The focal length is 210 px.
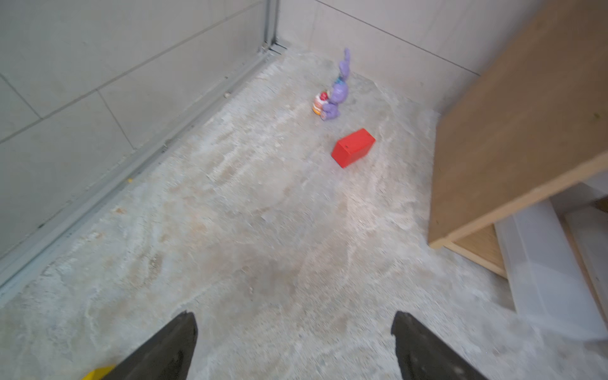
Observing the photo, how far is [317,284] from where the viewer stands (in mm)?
220

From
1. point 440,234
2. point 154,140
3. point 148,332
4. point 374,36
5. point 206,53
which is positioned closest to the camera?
point 148,332

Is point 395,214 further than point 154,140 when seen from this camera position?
No

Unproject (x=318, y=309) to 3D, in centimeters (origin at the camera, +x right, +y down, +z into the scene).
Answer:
(2.2, 10.2, 20.9)

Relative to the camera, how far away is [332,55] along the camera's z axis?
0.47 meters

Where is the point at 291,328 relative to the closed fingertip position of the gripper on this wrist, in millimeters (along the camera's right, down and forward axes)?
(-4, 61, 101)

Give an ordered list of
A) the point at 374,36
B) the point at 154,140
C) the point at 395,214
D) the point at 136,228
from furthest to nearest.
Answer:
the point at 374,36 > the point at 154,140 > the point at 395,214 > the point at 136,228

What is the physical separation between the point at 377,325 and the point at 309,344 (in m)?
0.07

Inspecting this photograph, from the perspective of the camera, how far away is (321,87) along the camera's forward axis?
396 millimetres

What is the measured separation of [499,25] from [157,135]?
55.8 centimetres

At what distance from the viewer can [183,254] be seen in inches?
8.27

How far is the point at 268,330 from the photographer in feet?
0.63

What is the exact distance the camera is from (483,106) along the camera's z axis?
0.28 meters

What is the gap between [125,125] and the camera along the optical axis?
283mm

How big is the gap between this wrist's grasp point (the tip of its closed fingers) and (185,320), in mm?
46

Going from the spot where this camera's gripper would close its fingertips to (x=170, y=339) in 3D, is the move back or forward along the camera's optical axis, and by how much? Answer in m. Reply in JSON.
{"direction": "back", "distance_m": 0.021}

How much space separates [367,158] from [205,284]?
267 mm

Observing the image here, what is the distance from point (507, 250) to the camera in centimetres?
25.1

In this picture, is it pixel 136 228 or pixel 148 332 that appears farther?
pixel 136 228

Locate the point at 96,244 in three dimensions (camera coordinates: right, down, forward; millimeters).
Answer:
(-187, 40, 199)

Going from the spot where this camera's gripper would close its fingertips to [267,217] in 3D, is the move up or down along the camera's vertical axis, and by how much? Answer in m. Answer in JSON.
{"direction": "up", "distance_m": 0.030}

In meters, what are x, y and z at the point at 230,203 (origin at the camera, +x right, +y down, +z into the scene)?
(-0.075, 0.005, 0.246)

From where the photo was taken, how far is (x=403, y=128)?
383 millimetres

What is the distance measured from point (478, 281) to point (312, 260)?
0.684ft

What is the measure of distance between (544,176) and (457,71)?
0.33 meters

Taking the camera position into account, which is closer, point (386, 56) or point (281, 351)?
point (281, 351)

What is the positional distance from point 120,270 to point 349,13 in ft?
1.70
